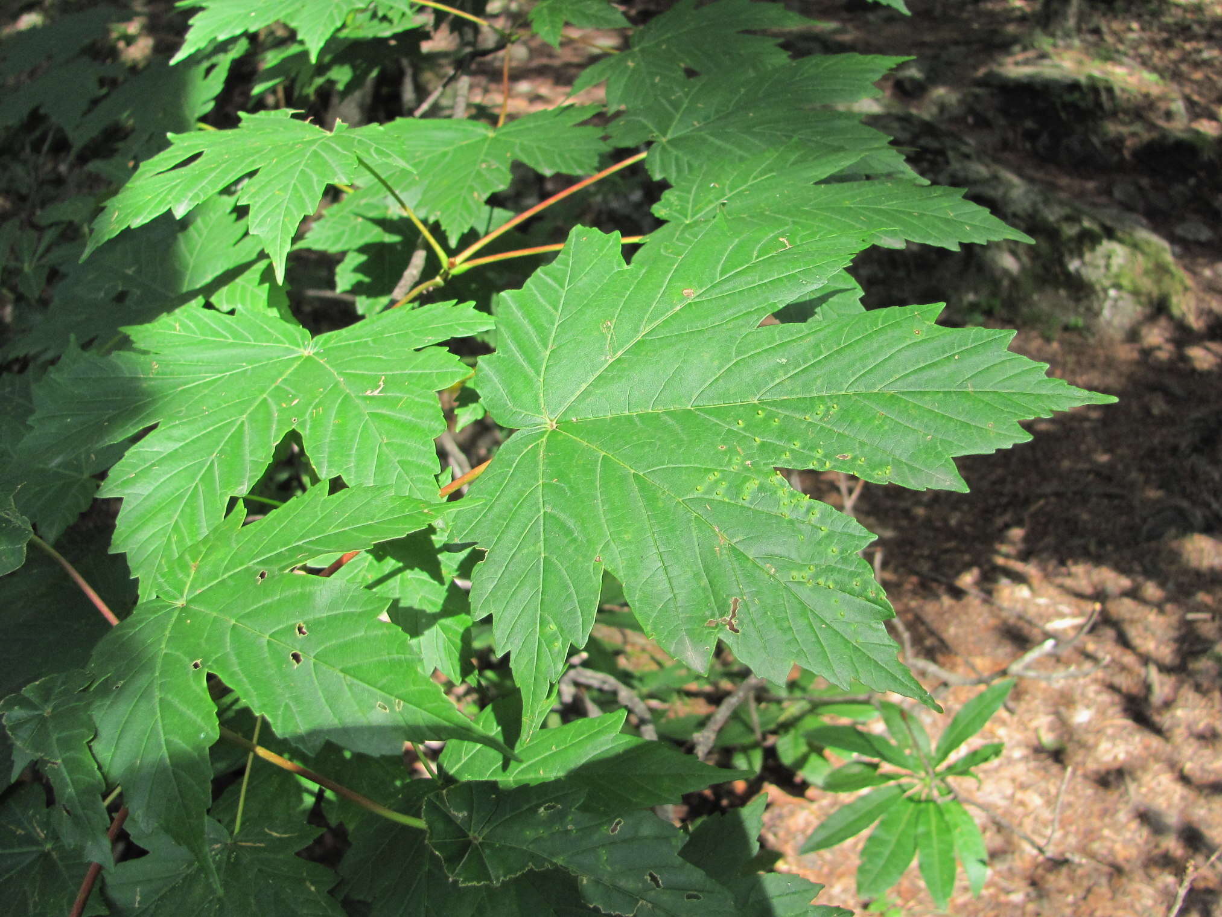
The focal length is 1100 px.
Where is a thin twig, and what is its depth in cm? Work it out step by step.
Pixel: (320, 780)
Endpoints: (220, 731), (423, 827)
Size in the image = √((423 - 220)² + (827 - 731)²) = 225 px
Real size ≈ 6.6 cm
Depth = focal length × real size / size in the image = 1100 × 6.6 / 225 = 32.3 cm
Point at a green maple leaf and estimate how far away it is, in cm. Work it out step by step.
Pixel: (709, 450)
Endpoints: (464, 518), (1105, 396)
Size in the image = √((1105 - 464)² + (518 - 396)²) = 653 px
Real size ≈ 17.5 cm
Depth = focal length × real size / size in the image = 1100 × 17.5 / 653 = 29.5 cm
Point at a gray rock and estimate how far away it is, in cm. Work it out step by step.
Pixel: (1018, 275)
Endpoints: (869, 121), (1192, 305)
Size in the image = √((1192 - 869)² + (305 - 121)²) = 372 px
Real size ≈ 39.4 cm
Depth = focal length × real size / size in the image = 1100 × 39.4 / 372 = 116.5 cm
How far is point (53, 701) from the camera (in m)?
0.29
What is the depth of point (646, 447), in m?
0.30
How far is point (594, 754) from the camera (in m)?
0.34
